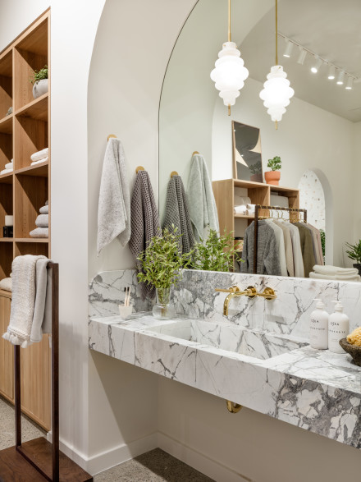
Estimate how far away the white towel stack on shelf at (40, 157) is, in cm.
263.5
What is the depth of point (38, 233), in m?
2.583
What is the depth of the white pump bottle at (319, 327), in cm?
151.9
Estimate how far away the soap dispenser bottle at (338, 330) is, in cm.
145.7
